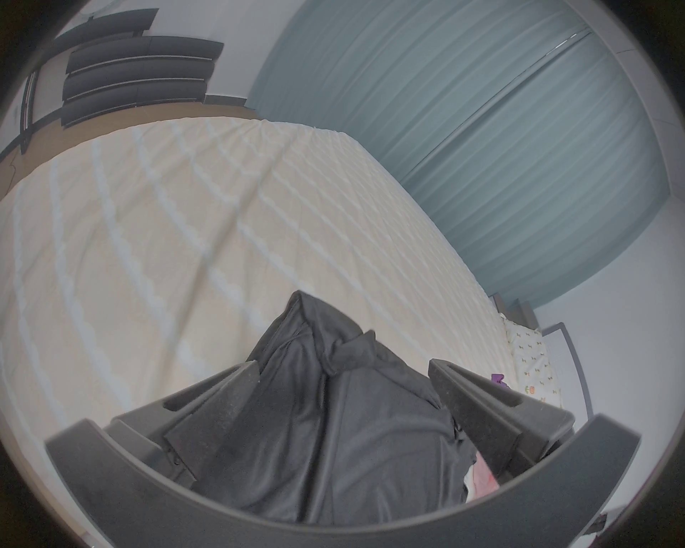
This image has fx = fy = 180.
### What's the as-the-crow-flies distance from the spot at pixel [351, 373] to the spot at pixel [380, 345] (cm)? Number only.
6

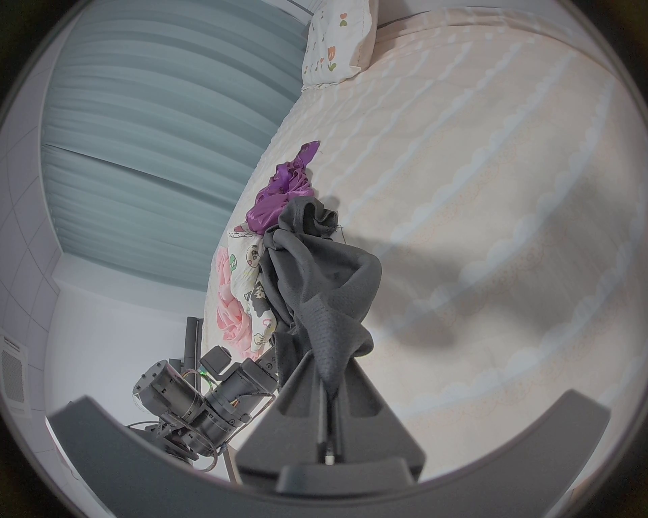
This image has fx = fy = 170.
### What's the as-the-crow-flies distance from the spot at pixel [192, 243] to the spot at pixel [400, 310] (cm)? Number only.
228

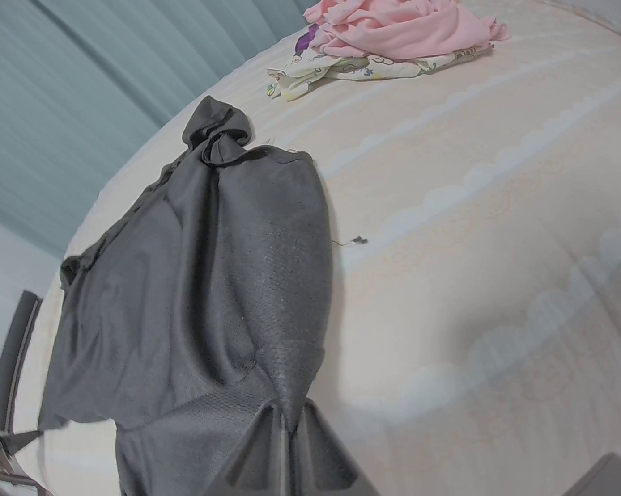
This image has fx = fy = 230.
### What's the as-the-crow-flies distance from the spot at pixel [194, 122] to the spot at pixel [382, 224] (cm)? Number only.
32

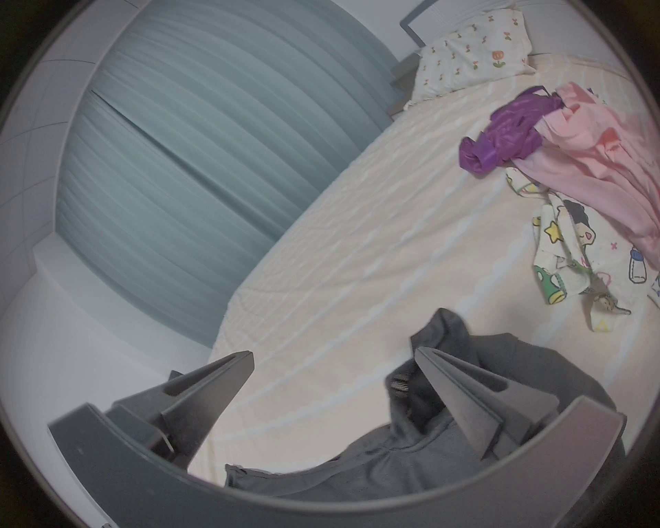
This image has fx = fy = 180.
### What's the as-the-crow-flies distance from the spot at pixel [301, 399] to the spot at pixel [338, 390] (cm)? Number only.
8

